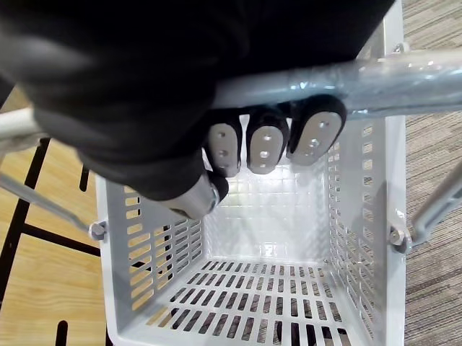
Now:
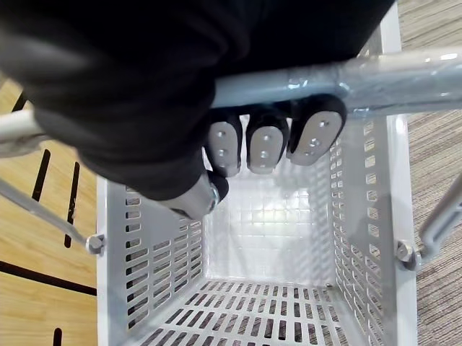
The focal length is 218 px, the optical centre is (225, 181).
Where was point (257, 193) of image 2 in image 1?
[294, 174]
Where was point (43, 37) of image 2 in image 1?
on the gripper
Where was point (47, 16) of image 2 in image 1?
on the gripper
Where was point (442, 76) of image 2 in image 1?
on the gripper
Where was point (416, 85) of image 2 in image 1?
on the gripper
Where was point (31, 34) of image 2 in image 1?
on the gripper
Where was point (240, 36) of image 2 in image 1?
on the gripper
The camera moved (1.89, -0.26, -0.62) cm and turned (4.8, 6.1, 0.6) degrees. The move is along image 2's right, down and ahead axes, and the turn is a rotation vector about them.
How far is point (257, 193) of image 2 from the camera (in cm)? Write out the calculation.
Same point in image 1: (294, 174)
Lens distortion: small
Without the rotation = (294, 174) rotated by (-4.8, -6.1, -0.6) degrees = (269, 192)
Disparity in x = 269 - 257 = 12 px
Pixels from centre = 269 - 225 = 44 px
Depth = (focal length * move right - pixels from centre * move ahead) / disparity = (218 * 1.89 - 44 * (-0.62)) / 12 = (412.02 - (-27.28)) / 12 = 439.3 / 12 = 36.6 cm
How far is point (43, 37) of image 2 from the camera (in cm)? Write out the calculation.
Same point in image 1: it moves with the camera, so can't triangulate
Depth ~ 3.8 cm
